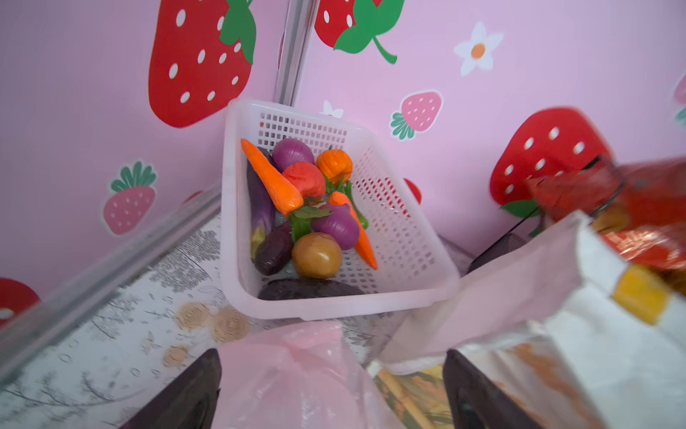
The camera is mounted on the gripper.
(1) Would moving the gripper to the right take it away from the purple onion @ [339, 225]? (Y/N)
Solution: N
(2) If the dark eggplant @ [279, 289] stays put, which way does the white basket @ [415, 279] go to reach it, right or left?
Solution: Left
